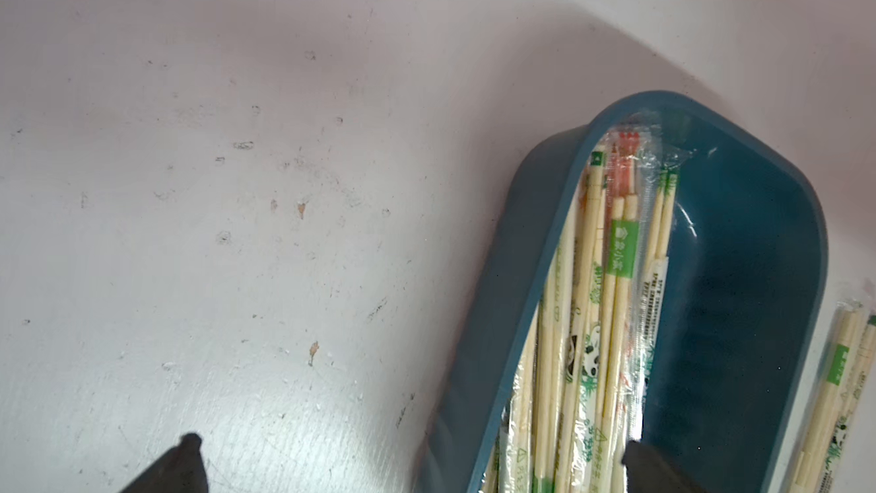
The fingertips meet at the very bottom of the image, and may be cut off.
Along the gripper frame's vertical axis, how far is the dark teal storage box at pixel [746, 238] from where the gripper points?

3.2 cm down

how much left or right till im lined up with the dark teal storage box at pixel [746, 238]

19.2 cm to the right

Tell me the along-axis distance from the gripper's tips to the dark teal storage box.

About 15.7 cm

